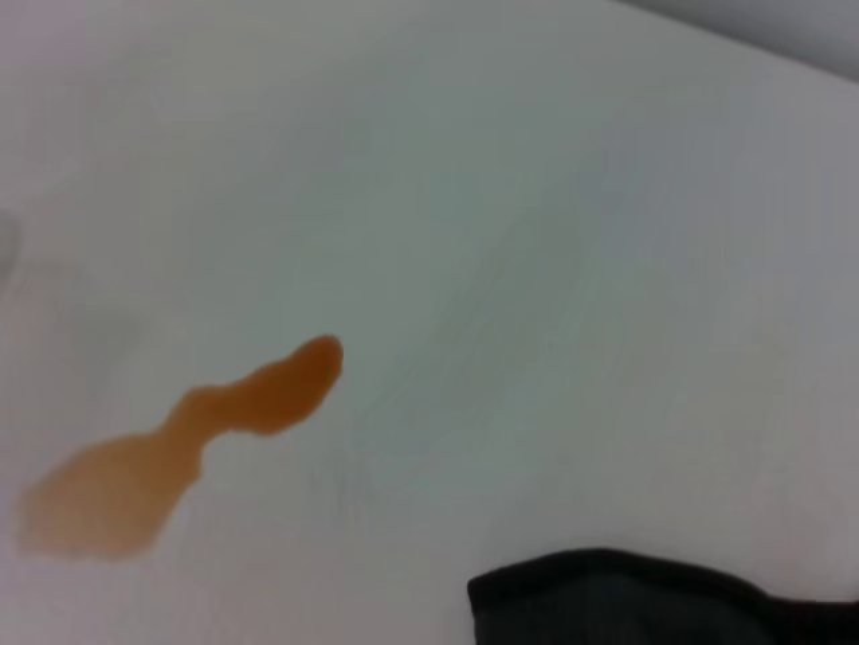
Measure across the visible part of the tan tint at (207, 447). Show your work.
True span ~ 12.6 cm
Opposite edges: (22, 550), (338, 375)
Span in pixels = sqrt((338 - 22)**2 + (550 - 375)**2) = 361 px
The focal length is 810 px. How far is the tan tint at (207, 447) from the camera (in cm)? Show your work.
Depth = focal length * true span / span in pixels = 810 * 12.6 / 361 = 28.3 cm
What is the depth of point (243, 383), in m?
0.32
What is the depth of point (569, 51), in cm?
39.2
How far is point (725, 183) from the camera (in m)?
0.34
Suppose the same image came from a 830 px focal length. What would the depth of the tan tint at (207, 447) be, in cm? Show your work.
Depth = focal length * true span / span in pixels = 830 * 12.6 / 361 = 29.0 cm
